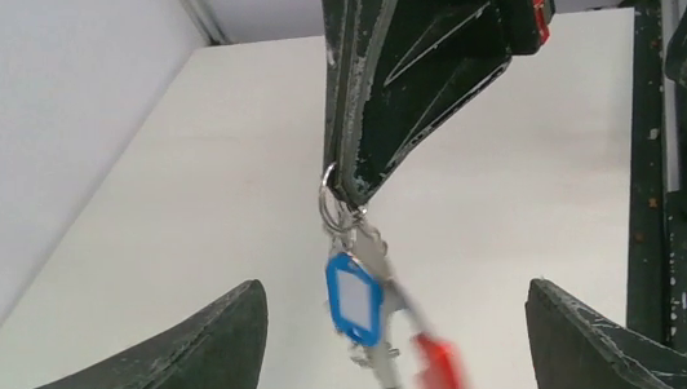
checking depth order, point (273,265) or point (202,149) nearer the camera?
point (273,265)
Does point (164,32) or point (217,388) sit farther from the camera?
point (164,32)
Let me know whether point (82,163) is farther from the camera than 48 in.
No.
Can you see whether point (309,162) or point (107,8) is farther from the camera?
point (107,8)
